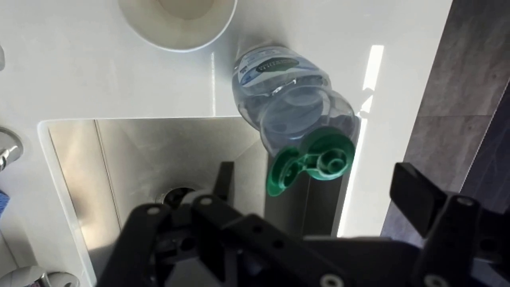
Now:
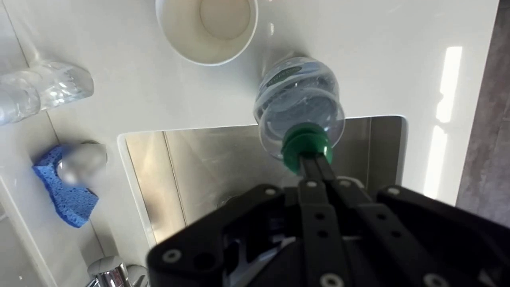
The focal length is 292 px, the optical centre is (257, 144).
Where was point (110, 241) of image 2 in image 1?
[26, 248]
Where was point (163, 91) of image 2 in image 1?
[103, 72]
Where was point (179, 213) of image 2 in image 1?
[111, 206]
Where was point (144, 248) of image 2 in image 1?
[71, 251]
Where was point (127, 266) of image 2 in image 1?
[49, 275]
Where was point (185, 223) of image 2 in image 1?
[117, 217]
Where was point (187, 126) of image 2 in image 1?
[132, 114]
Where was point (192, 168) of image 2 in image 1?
[128, 157]
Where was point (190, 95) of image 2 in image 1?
[137, 80]
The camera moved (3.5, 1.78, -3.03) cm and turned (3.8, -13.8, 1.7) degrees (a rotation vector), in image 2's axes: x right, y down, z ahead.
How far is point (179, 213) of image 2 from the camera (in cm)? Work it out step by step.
In image 1: (111, 206)
Lens distortion: small
Without the rotation = (111, 206) rotated by (-3.8, 13.8, -1.7) degrees = (191, 224)
Parallax in x = 191 - 179 = 12 px
Pixels from centre = 191 - 257 = -66 px
Depth = (focal length * move right - pixels from centre * move ahead) / parallax = (292 * 3.5 - (-66) * (-3.03)) / 12 = (1022 - 199.98) / 12 = 822.02 / 12 = 68.5 cm
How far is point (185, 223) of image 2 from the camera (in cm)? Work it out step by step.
In image 1: (117, 217)
Lens distortion: small
Without the rotation = (117, 217) rotated by (-3.8, 13.8, -1.7) degrees = (197, 234)
Parallax in x = 197 - 185 = 12 px
Pixels from centre = 197 - 257 = -60 px
Depth = (focal length * move right - pixels from centre * move ahead) / parallax = (292 * 3.5 - (-60) * (-3.03)) / 12 = (1022 - 181.8) / 12 = 840.2 / 12 = 70.0 cm
